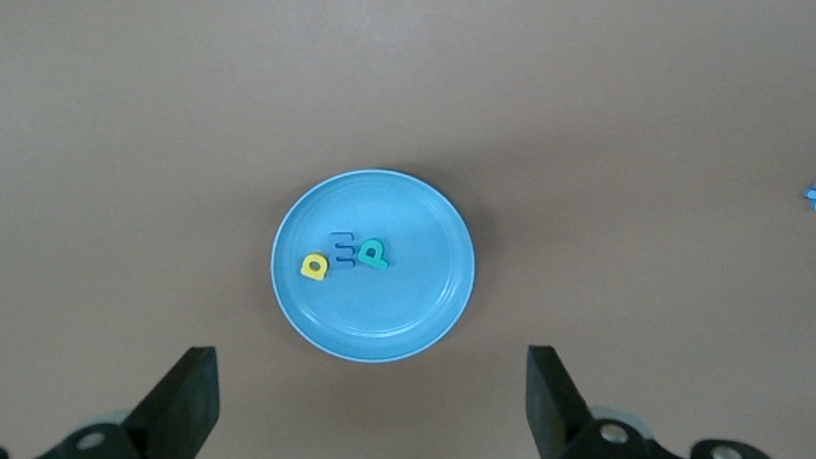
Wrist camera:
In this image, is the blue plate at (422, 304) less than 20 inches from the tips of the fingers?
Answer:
yes
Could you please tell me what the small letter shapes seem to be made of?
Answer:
Plastic or foam
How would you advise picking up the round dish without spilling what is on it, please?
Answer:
Please grip it gently by the rim and keep it level so that nothing slides off.
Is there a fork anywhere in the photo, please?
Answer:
No, there is no fork in view.
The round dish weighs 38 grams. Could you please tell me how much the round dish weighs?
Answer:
The round dish weighs 38 grams.
